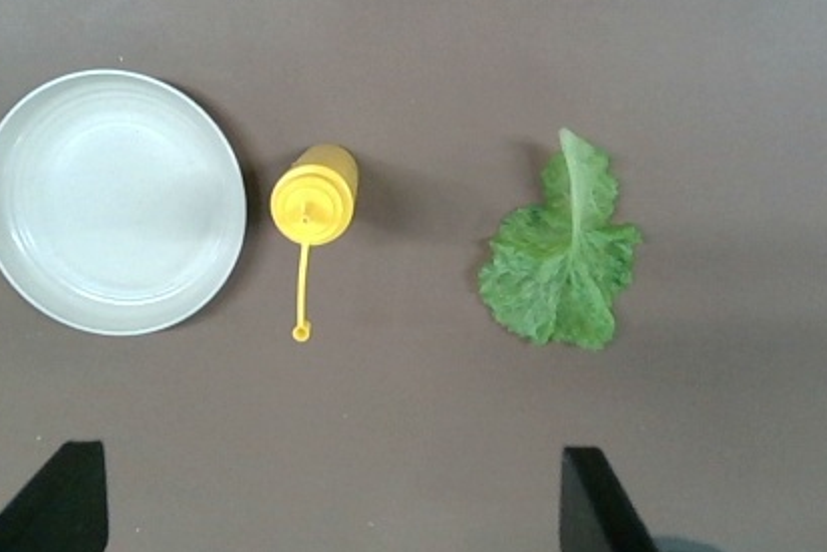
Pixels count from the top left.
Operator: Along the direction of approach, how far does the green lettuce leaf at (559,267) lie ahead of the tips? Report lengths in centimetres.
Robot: 40.9 cm
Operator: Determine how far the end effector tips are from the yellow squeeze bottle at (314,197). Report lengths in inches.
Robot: 11.0 in
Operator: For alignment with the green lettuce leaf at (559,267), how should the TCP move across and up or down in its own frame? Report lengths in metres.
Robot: right 0.138 m and down 0.052 m
